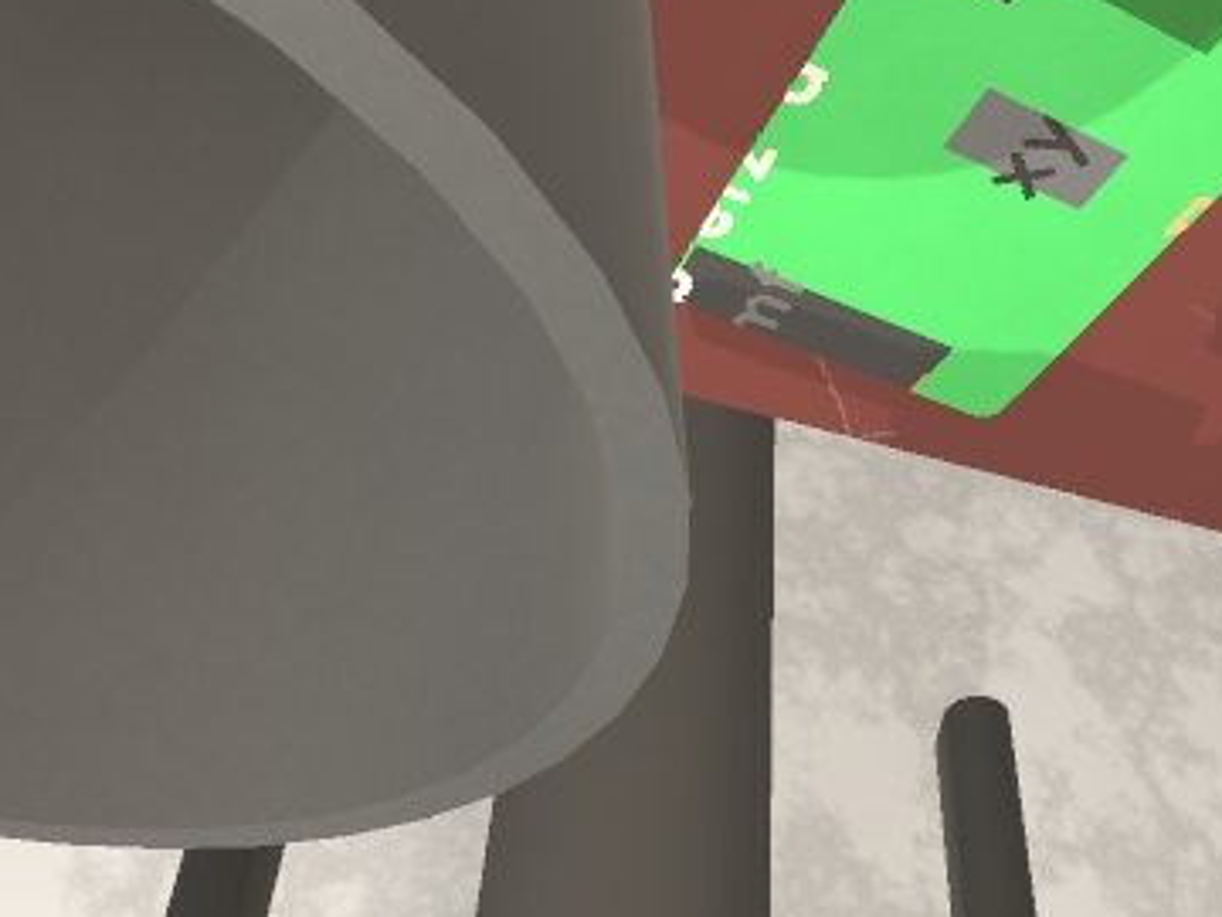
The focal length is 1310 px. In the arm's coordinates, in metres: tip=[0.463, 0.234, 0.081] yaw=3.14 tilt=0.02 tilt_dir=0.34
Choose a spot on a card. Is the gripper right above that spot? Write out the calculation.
Card: pixel (1057, 59)
Spot straight below the gripper: (667, 203)
Error right in the image: about 0.044 m
Error up in the image: about 0.022 m
Image right, in the arm's axes = (cos(yaw), sin(yaw)) = (cos(3.14), sin(3.14)) = (-1.000, 0.002)
Image up, in the arm's axes = (-sin(yaw), cos(yaw)) = (-0.002, -1.000)
Move = error right * image right + error up * image up = 0.044 * (-1.000, 0.002) + 0.022 * (-0.002, -1.000) = (-0.044, -0.022) m
Target = tip + move = (0.463, 0.234) + (-0.044, -0.022) = (0.419, 0.212) m
Length of the move = sqrt((-0.044)^2 + (-0.022)^2) = 0.049 m
Lined up (within 0.02 m)? 0.049 >= 0.02, so no
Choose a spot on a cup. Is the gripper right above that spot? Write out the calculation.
Cup: pixel (147, 242)
Spot straight below the gripper: (667, 203)
Error right in the image: about -0.038 m
Error up in the image: about 0.036 m (measured parallel to the ground, though from here the point appears below the landing spot)
Image right, in the arm's axes = (cos(yaw), sin(yaw)) = (cos(3.14), sin(3.14)) = (-1.000, 0.002)
Image up, in the arm's axes = (-sin(yaw), cos(yaw)) = (-0.002, -1.000)
Move = error right * image right + error up * image up = -0.038 * (-1.000, 0.002) + 0.036 * (-0.002, -1.000) = (0.038, -0.036) m
Target = tip + move = (0.463, 0.234) + (0.038, -0.036) = (0.501, 0.198) m
Length of the move = sqrt(0.038^2 + (-0.036)^2) = 0.052 m
Lined up (within 0.02 m)? 0.052 >= 0.02, so no
